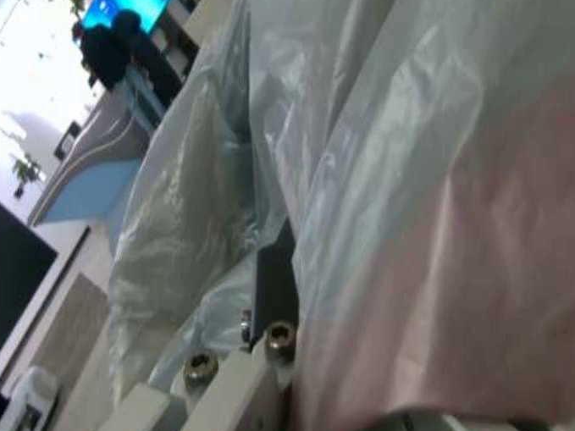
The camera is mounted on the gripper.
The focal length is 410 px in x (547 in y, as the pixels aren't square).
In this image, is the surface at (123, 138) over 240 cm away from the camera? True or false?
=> true
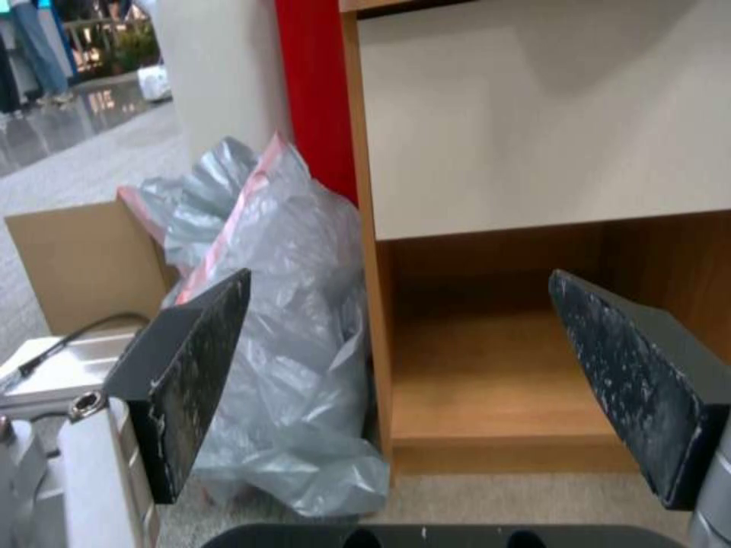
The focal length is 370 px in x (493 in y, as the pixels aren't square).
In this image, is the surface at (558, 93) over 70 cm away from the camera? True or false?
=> false
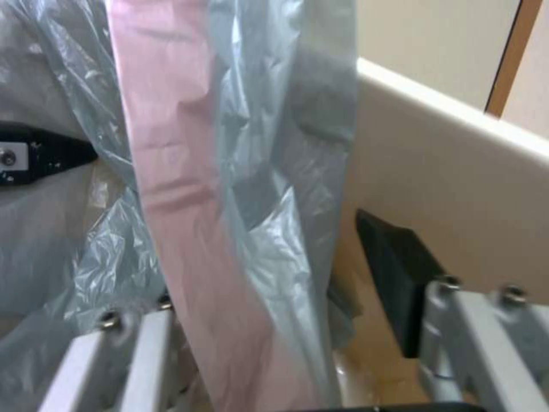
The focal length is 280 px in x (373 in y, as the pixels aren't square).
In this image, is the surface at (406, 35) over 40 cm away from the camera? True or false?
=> false
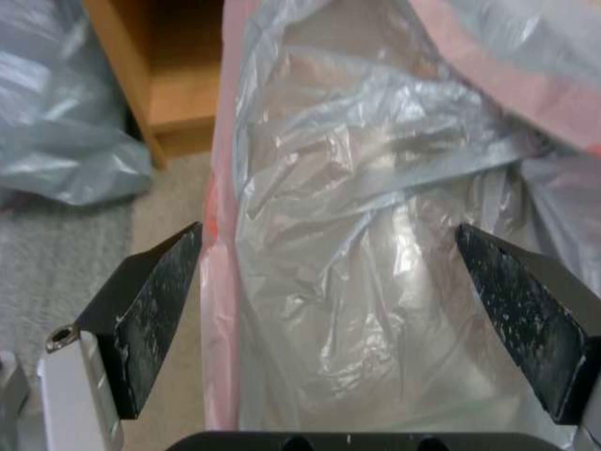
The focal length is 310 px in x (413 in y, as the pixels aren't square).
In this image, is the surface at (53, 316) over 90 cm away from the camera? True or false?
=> false
